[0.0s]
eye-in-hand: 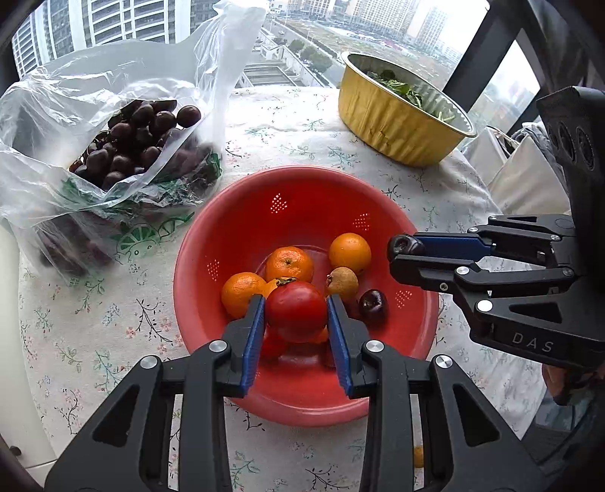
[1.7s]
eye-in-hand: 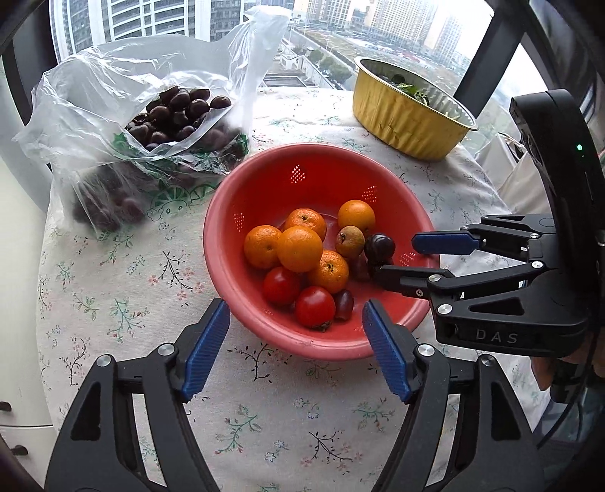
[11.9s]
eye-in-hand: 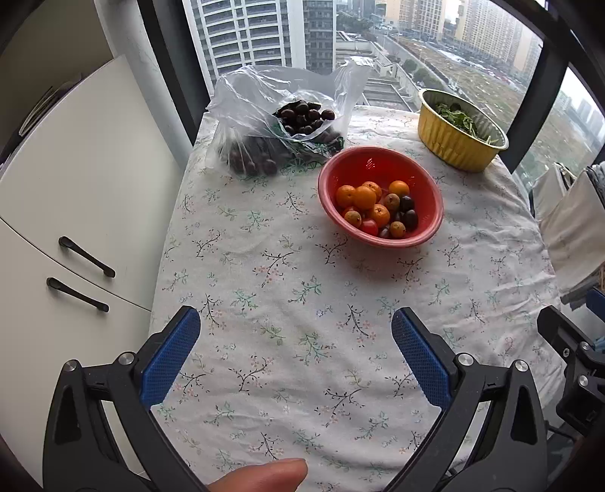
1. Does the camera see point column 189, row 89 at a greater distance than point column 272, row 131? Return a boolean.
True
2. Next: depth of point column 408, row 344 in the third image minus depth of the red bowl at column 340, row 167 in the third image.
About -26.8 centimeters.
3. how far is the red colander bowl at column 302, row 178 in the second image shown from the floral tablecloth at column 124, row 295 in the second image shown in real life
Best guess: 21.3 centimeters.
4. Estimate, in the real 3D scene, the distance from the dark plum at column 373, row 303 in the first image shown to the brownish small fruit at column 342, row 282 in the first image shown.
About 3.4 centimeters.
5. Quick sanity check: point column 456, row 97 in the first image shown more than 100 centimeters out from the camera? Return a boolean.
False
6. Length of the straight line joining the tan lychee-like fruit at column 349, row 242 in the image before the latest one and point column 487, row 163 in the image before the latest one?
roughly 103.0 centimeters
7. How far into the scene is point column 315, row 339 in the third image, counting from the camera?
Depth: 27.9 centimeters.
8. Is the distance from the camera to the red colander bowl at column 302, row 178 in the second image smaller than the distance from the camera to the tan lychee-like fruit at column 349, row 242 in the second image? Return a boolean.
False
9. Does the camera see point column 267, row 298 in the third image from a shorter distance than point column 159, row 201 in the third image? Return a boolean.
True
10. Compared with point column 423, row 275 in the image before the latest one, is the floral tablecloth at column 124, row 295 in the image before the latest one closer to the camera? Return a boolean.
False
